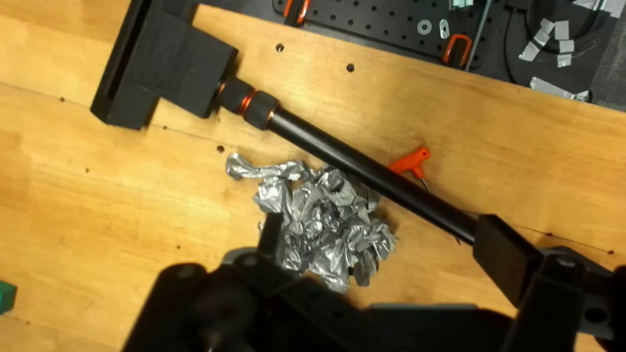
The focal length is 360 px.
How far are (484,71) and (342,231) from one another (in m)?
0.314

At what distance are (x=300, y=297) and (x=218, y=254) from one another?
366 mm

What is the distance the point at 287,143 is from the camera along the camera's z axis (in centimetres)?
40.5

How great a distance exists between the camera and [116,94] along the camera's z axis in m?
0.371

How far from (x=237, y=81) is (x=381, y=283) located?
0.913 ft

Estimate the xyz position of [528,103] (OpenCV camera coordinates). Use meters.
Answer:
(0.224, -0.078, 0.376)

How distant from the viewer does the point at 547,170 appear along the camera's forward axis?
1.263ft

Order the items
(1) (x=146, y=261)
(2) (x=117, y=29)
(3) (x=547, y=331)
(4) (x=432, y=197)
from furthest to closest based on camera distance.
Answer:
(1) (x=146, y=261)
(2) (x=117, y=29)
(4) (x=432, y=197)
(3) (x=547, y=331)

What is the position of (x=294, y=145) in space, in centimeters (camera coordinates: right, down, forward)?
(-2.2, -3.7, 40.4)

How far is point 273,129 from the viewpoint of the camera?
0.368 meters

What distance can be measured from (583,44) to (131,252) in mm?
647

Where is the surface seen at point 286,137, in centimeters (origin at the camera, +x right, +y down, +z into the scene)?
(-2.9, -4.2, 36.7)

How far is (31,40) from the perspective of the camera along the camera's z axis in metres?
0.415

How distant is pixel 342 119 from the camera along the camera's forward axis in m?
0.398

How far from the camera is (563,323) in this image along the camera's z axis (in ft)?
0.275

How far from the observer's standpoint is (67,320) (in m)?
0.469

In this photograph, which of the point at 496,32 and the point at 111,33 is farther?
the point at 496,32

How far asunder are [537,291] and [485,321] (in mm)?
16

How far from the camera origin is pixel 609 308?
0.365ft

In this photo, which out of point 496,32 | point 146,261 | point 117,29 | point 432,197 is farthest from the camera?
point 496,32

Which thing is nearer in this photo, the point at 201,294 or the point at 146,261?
the point at 201,294

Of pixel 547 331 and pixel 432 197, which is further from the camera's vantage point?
pixel 432 197

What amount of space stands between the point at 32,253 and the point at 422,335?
1.749 ft
